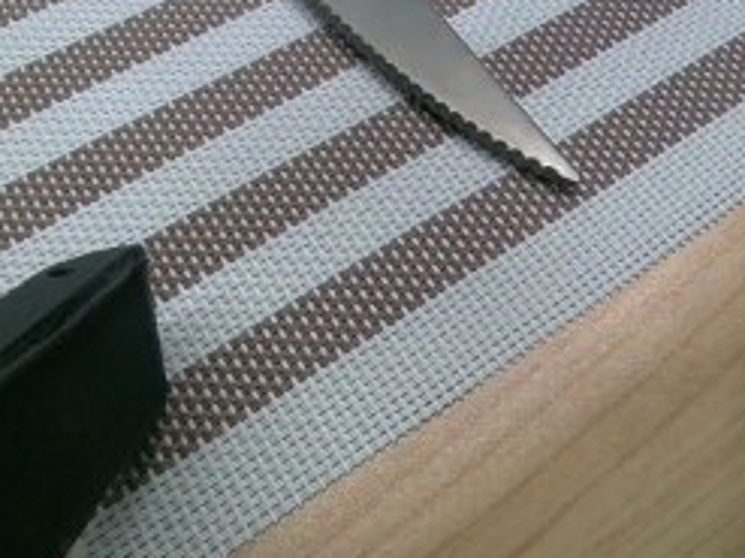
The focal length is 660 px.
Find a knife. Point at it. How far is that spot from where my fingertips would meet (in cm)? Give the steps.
Where the fingertips would meet: at (499, 318), depth ≈ 11.2 cm
Knife: at (405, 22), depth ≈ 11.8 cm
Forward = object depth − fingertip depth = 11.8 − 11.2 = 0.6 cm
Right of the fingertips ≈ -1.6 cm
Down from the fingertips ≈ -5.3 cm
Straight-line distance = √(forward² + right² + down²) = √(0.6² + (-1.6)² + (-5.3)²) = 5.6 cm
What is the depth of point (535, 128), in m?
0.110
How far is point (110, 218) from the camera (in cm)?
10.5
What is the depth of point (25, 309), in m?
0.065
